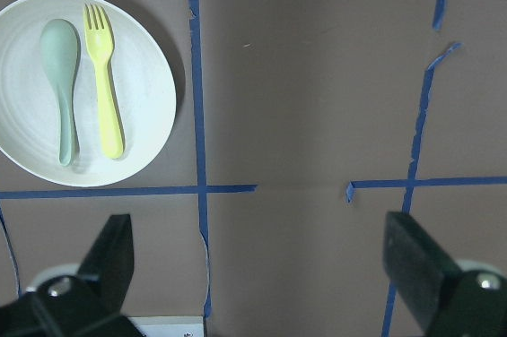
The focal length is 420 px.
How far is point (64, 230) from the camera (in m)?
0.50
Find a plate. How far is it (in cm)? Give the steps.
Position in the image: (21, 86)
Edges: (6, 155), (138, 23)
Size in pixels = sqrt((138 - 6)^2 + (155 - 23)^2) = 187 px
Physical size: about 19.5 cm
Distance = focal length * physical size / size in pixels = 420 * 19.5 / 187 = 43.8 cm
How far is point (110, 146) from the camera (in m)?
0.44
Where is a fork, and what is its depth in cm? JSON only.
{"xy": [103, 86], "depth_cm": 42.1}
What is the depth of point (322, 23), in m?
0.41
